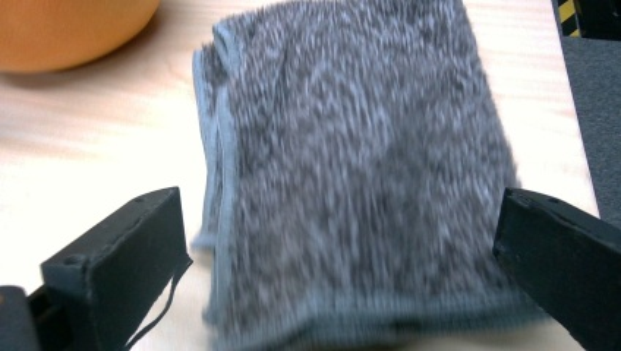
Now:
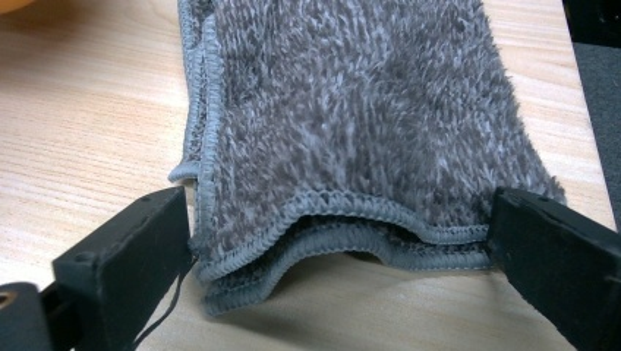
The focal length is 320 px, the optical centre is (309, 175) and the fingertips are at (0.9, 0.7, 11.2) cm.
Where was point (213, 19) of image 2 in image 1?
[225, 92]
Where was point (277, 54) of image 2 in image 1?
[286, 127]
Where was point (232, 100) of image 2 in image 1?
[245, 167]
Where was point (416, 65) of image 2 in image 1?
[417, 133]
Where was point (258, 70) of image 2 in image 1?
[269, 139]
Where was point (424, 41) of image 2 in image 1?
[424, 106]
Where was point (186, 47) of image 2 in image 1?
[201, 112]
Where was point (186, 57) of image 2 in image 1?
[202, 123]
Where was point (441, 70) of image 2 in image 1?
[441, 133]
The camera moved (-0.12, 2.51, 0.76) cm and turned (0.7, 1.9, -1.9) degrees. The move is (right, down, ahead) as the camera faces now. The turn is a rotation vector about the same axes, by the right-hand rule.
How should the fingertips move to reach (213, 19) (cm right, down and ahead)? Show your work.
Same point in image 1: (225, 92)
Lens distortion: small
With the camera's turn undone = (225, 92) rotated by (-0.7, -1.9, 1.9) degrees = (217, 92)
Shift in y = 92 - 19 = 73 px
Pixels from centre = 92 - 175 = -83 px
Depth = (focal length · move down - pixels from centre · move ahead) / shift = (320 · 2.51 - (-83) · 0.76) / 73 = (803.2 - (-63.08)) / 73 = 866.28 / 73 = 11.9 cm
Right of the camera = (x - centre x) · depth / focal length = (213 - 309) · 11.9 / 320 = -3.6 cm
Down from the camera = (y - centre y) · depth / focal length = (19 - 175) · 11.9 / 320 = -5.8 cm
Offset = (right, down, depth) - fingertips = (-3.6, -5.8, 11.9) - (0.9, 0.7, 11.2) = (-4.5, -6.5, 0.7) cm
Would the fingertips close on that exact spot? no
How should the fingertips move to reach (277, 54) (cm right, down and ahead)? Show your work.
Same point in image 1: (286, 127)
Lens distortion: small
With the camera's turn undone = (286, 127) rotated by (-0.7, -1.9, 1.9) degrees = (277, 130)
Shift in y = 130 - 54 = 76 px
Pixels from centre = 130 - 175 = -45 px
Depth = (focal length · move down - pixels from centre · move ahead) / shift = (320 · 2.51 - (-45) · 0.76) / 76 = (803.2 - (-34.2)) / 76 = 837.4 / 76 = 11.0 cm
Right of the camera = (x - centre x) · depth / focal length = (277 - 309) · 11.0 / 320 = -1.1 cm
Down from the camera = (y - centre y) · depth / focal length = (54 - 175) · 11.0 / 320 = -4.2 cm
Offset = (right, down, depth) - fingertips = (-1.1, -4.2, 11.0) - (0.9, 0.7, 11.2) = (-2.0, -4.9, -0.2) cm
Would the fingertips close on that exact spot? no
